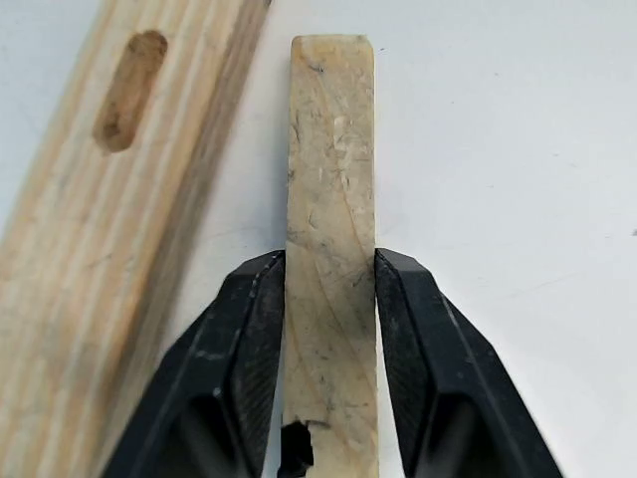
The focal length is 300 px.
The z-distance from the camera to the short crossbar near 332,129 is 3.9 in.
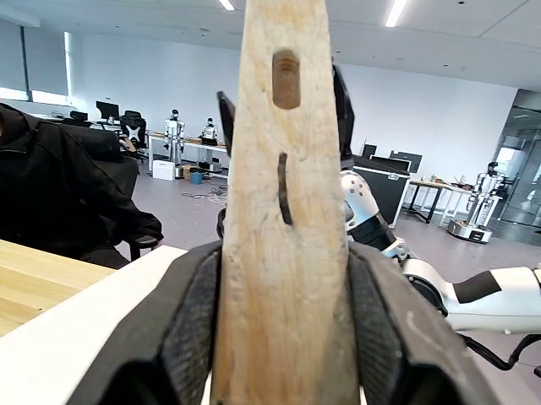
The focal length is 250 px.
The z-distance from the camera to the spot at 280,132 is 3.4 in.
